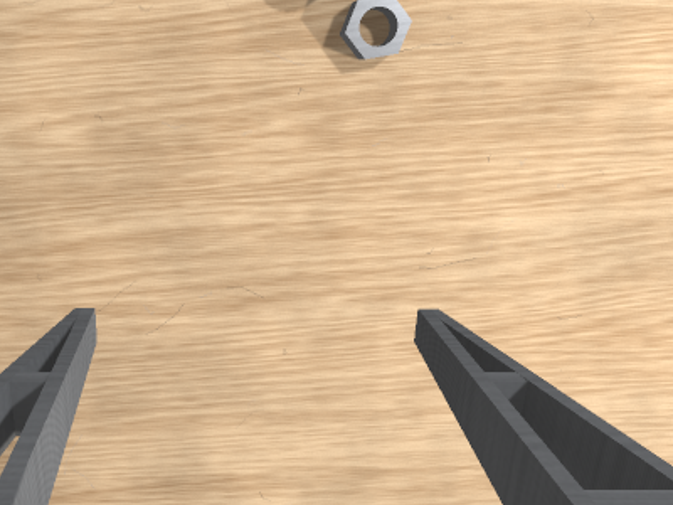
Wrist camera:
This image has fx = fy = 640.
**Depth estimate for the nut at (394,19), please.
A) 59.1 cm
B) 28.8 cm**
B

**Roughly how much farther back than the spot at (345,14) is the spot at (517,251)?
A) 4.7 cm
B) 2.5 cm
C) 1.3 cm
D) 9.1 cm**
A

**Next: the spot at (290,5) or the spot at (251,480), which is closer to the camera?
A) the spot at (251,480)
B) the spot at (290,5)**
B

**distance from camera to the spot at (308,206)?
A) 31.4 cm
B) 78.5 cm
C) 124.1 cm
D) 49.7 cm**
A

